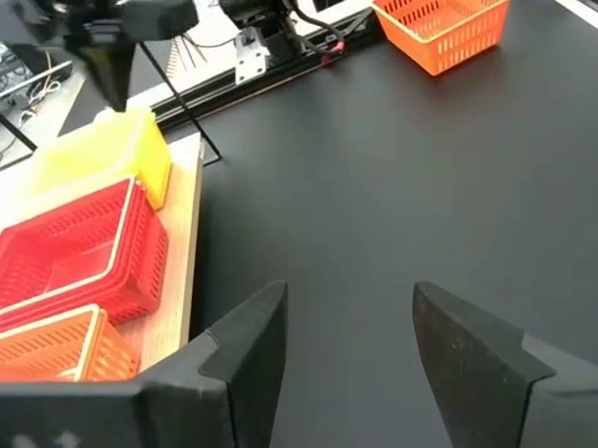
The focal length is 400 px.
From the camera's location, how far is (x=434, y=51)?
45.0 centimetres

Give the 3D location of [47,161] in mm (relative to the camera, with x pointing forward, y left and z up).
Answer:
(474, 289, 72)

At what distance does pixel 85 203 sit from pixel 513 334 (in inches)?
15.46

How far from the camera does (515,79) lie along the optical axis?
423 millimetres

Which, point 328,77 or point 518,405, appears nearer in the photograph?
point 518,405

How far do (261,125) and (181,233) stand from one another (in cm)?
21.3

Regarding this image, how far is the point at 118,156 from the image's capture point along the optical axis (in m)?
0.479

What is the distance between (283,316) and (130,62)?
378mm

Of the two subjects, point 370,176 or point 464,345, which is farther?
point 370,176

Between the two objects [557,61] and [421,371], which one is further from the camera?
[557,61]

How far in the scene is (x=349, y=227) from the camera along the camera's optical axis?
385 mm

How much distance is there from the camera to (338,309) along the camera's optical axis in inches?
13.26

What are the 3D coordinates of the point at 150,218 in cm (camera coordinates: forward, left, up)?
(37.5, 13.6, 0.5)

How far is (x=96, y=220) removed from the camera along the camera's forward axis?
15.53 inches

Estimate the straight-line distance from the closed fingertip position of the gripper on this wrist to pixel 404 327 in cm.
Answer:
21.6

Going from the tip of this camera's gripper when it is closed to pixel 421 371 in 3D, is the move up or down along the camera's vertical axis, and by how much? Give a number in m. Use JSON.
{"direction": "down", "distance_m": 0.085}

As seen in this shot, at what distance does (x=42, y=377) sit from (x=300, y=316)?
0.215m

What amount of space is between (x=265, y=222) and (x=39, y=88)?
4180 mm

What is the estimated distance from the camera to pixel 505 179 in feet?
1.151

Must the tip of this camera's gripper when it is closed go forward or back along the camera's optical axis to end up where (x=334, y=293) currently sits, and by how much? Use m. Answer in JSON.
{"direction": "forward", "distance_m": 0.238}

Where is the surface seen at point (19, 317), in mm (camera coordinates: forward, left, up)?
(315, 214, -72)

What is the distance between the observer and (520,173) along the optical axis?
34.8 centimetres

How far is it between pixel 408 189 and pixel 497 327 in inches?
12.71

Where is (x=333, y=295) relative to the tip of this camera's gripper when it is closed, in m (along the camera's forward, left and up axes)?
(0.238, -0.015, -0.042)

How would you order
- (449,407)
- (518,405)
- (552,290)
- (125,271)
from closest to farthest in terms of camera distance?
(518,405) < (449,407) < (552,290) < (125,271)

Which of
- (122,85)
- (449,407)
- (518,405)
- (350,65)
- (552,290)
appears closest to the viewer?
(518,405)

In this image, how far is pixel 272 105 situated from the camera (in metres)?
0.574
